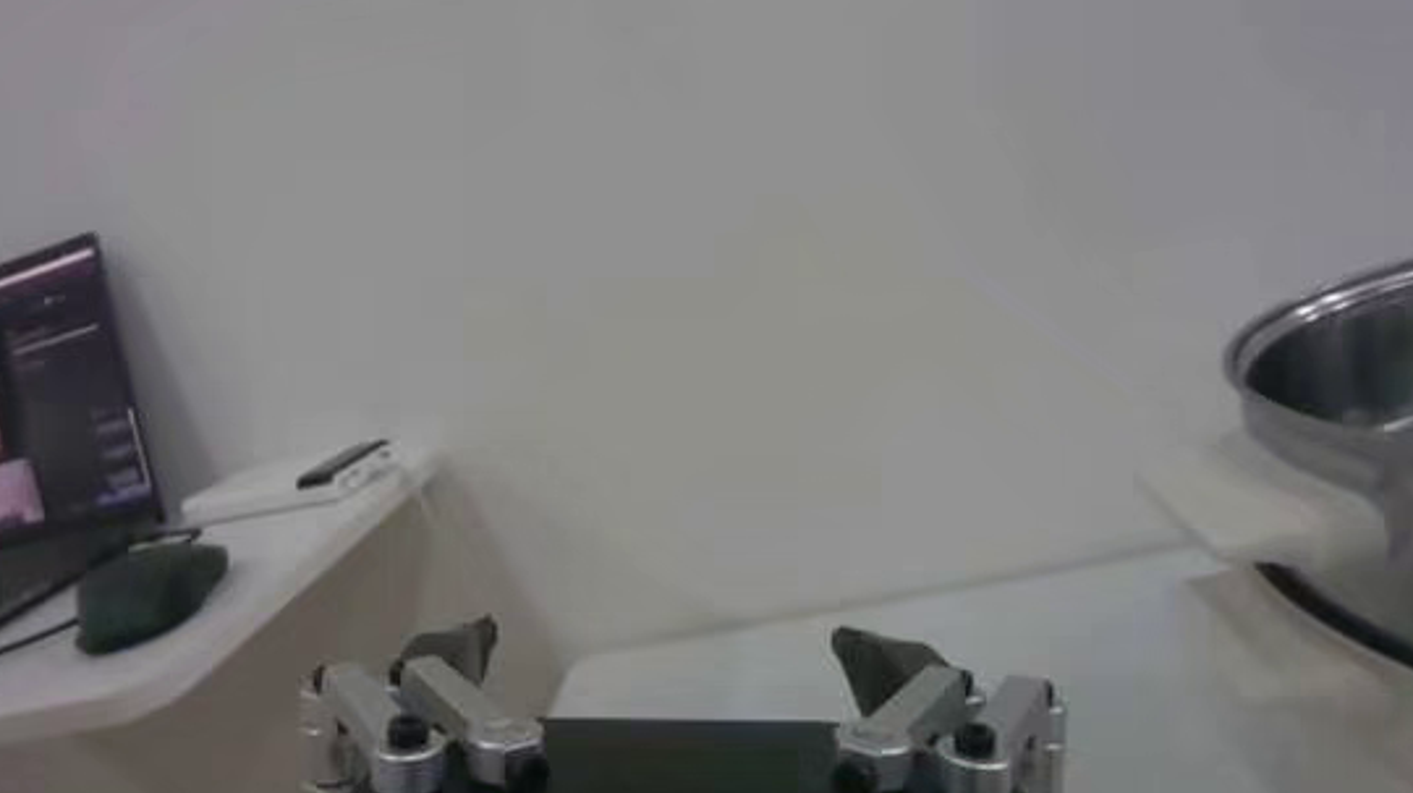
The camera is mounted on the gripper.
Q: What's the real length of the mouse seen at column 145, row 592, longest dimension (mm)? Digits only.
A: 87
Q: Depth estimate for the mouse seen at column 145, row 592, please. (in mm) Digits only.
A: 460
